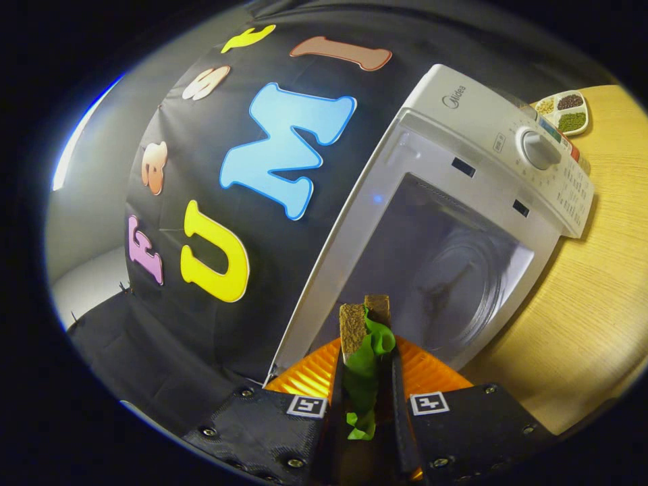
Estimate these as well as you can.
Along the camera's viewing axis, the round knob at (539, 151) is 3.6 inches out.
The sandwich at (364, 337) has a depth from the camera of 4.3 inches.
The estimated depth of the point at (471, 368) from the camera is 7.4 inches.
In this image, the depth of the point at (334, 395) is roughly 2.7 inches.
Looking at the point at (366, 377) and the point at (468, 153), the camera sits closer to the point at (366, 377).
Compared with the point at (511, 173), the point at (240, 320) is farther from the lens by 22.4 inches.
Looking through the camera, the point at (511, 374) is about 4.9 inches away.
